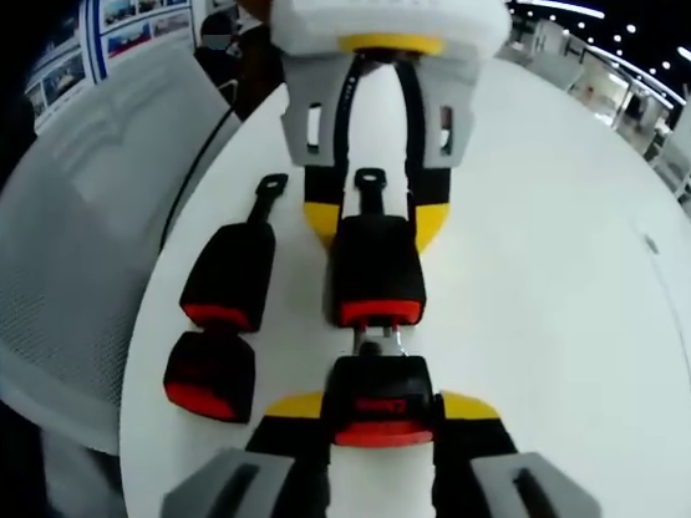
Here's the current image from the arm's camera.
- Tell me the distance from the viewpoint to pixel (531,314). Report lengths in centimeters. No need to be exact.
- 15 cm
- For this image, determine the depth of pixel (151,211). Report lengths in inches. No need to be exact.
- 9 in
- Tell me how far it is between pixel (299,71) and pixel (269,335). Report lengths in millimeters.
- 146 mm
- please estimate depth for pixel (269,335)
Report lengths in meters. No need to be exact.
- 0.15 m
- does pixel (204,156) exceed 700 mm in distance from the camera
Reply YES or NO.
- NO
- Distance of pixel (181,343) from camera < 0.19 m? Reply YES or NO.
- YES
